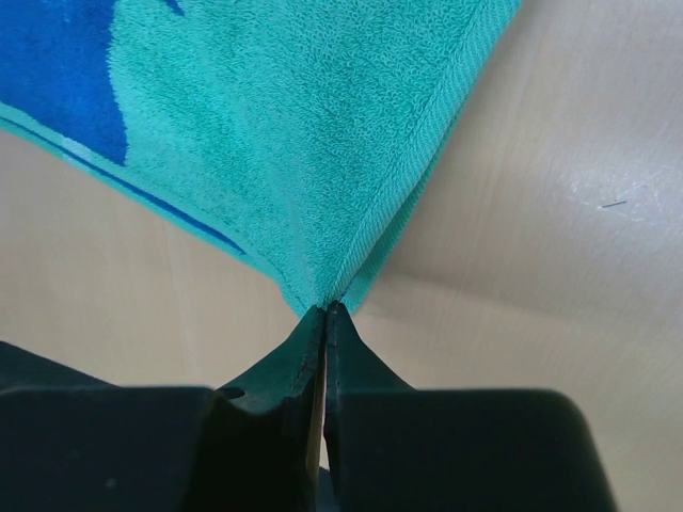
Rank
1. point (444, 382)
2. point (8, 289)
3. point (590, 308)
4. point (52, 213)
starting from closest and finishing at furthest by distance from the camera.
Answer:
1. point (590, 308)
2. point (444, 382)
3. point (52, 213)
4. point (8, 289)

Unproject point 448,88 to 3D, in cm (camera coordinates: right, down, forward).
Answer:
(3.1, -5.1, 12.5)

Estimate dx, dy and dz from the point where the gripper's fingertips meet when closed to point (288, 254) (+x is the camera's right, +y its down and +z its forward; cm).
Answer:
(-1.7, -2.1, 2.0)

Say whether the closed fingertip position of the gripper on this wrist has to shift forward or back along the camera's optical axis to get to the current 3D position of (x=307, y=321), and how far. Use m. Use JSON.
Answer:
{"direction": "back", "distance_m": 0.026}

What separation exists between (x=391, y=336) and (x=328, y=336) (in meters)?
0.082

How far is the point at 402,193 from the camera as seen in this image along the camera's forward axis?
14.0 centimetres

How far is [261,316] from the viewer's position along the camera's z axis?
20.8 centimetres

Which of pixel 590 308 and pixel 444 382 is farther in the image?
pixel 444 382

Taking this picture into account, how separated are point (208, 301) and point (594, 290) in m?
0.172

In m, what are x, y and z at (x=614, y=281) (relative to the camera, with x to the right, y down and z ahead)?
(0.094, 0.008, 0.145)

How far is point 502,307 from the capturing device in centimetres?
16.4

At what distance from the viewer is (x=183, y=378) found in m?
0.257

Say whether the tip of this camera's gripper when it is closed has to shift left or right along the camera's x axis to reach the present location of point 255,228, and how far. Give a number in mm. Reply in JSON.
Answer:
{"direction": "left", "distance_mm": 30}

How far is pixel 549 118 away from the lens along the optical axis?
126mm

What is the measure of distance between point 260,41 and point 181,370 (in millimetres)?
195

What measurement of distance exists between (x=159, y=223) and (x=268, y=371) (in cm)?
13.9

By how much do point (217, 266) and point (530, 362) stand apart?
0.477ft

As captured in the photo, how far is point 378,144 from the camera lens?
138 mm

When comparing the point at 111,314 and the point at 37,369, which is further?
the point at 37,369

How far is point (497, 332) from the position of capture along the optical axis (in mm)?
170

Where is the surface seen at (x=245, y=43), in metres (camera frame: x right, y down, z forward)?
(-0.032, -0.071, 0.137)

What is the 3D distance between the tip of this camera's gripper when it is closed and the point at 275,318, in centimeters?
6.4

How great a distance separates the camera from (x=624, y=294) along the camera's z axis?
0.146 metres

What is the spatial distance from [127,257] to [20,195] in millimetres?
67

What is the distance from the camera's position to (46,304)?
0.265 meters

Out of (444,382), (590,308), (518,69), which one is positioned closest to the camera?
(518,69)

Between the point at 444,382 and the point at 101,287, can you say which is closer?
the point at 444,382
